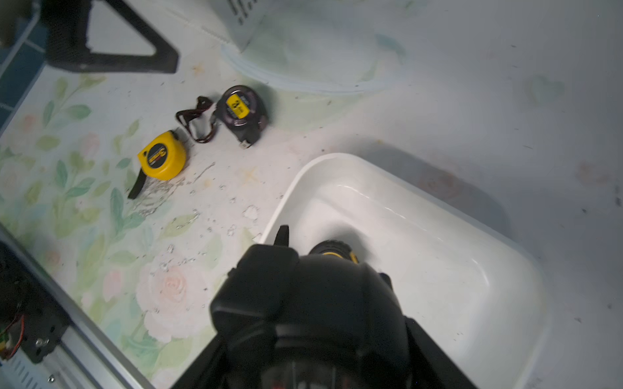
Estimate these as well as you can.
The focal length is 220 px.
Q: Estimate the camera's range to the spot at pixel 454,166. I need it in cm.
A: 26.8 cm
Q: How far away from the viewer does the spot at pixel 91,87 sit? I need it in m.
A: 0.384 m
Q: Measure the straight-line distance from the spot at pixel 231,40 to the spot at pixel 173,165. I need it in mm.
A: 183 mm
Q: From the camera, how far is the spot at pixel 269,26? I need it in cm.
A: 34.2 cm
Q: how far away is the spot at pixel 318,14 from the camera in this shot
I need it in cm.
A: 33.1 cm
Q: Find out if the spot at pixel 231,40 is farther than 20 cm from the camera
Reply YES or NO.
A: YES
